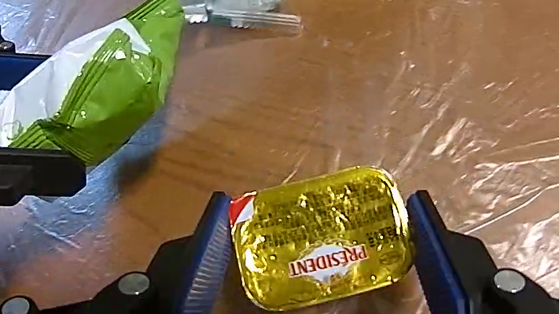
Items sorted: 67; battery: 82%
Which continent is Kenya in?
Kenya is in Africa.
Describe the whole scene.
A shiny brown surface, which looks covered in clear plastic, holds a small gold pack with a Président label between dark gripper fingers. A green and white packet is at the upper left beside some black and blue parts. Something clear and plastic-looking lies at the top edge.
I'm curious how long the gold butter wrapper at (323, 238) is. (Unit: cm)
Probably 5 cm.
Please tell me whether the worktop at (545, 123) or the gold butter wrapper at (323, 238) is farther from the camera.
Farther: the worktop
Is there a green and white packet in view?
Yes, there is a green and white packet at the upper left.
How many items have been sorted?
67 items
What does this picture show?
It shows a small gold Président pack between two gripper fingers, with a green and white packet nearby on a brown surface.
